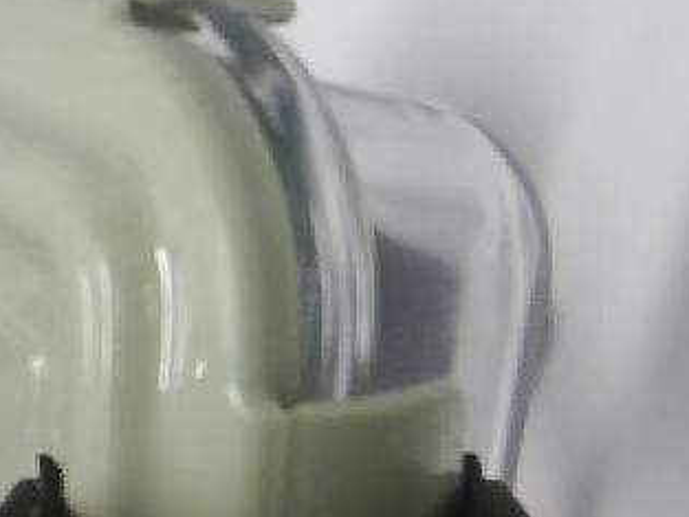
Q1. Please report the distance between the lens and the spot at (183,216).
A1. 97 mm.

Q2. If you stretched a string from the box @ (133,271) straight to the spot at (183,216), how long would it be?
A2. 8 mm.

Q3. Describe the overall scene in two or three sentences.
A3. A close-up, slightly blurry view shows a clear container with a glossy pale green lid, filling the left and middle of the photo. The background is a plain whitish surface. Dark tips, probably the gripper's, poke in at the bottom edge.

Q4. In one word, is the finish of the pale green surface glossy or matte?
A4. Glossy

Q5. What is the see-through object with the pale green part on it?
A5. It is a clear container with a pale green lid.

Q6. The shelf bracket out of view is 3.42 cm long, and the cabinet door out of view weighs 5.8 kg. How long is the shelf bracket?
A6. The shelf bracket is 3.42 cm long.

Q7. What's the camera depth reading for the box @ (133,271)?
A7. 99 mm.

